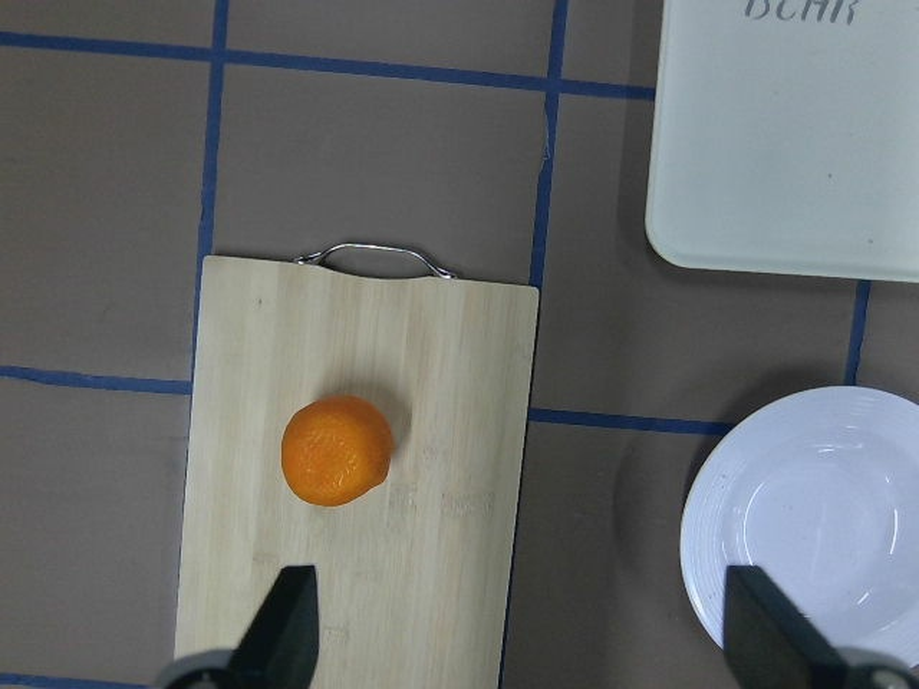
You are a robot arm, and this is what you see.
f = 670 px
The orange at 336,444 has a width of 7.4 centimetres.
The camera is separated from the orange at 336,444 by 41.7 centimetres.
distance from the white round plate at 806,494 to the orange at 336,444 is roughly 34.4 centimetres
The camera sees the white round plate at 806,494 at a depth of 49.2 centimetres.
